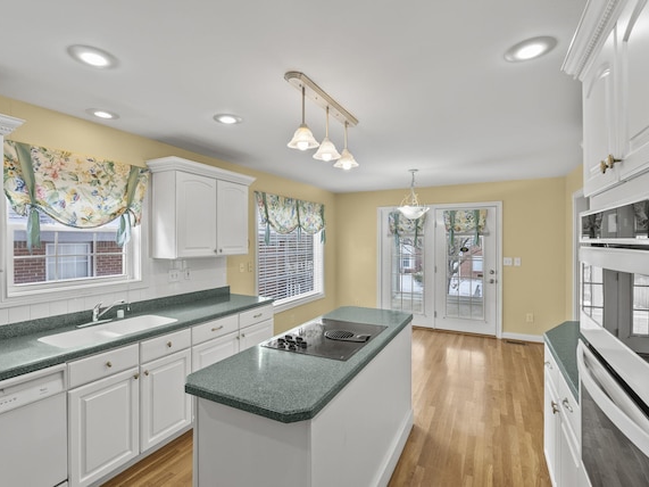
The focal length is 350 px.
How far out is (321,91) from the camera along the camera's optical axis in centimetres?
202

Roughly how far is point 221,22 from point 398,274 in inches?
196

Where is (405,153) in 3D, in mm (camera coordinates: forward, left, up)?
(3450, -804, 902)

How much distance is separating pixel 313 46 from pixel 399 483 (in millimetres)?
2502

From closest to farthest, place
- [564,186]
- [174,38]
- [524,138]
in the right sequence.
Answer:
[174,38] → [524,138] → [564,186]

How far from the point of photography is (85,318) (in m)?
2.51

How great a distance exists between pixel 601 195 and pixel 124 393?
2.62 m

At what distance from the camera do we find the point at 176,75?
1882 mm

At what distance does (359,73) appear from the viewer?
1.85 m

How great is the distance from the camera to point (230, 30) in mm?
1480

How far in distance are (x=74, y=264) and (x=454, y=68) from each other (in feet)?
9.41

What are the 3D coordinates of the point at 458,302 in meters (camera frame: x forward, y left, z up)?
(5.40, -2.09, -0.91)

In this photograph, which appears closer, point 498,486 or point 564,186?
point 498,486

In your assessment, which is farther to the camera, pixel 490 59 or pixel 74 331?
pixel 74 331

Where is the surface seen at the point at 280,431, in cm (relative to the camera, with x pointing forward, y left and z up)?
(130, 17, -71)

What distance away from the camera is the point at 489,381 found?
11.9 feet

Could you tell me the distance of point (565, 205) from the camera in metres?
4.65

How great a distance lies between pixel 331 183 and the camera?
17.3ft

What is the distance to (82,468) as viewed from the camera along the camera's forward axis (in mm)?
1937

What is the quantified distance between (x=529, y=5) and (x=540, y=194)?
4158 mm

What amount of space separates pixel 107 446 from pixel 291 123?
7.96 feet

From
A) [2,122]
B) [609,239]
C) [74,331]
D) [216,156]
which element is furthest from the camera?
[216,156]

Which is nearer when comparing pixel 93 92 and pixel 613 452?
pixel 613 452
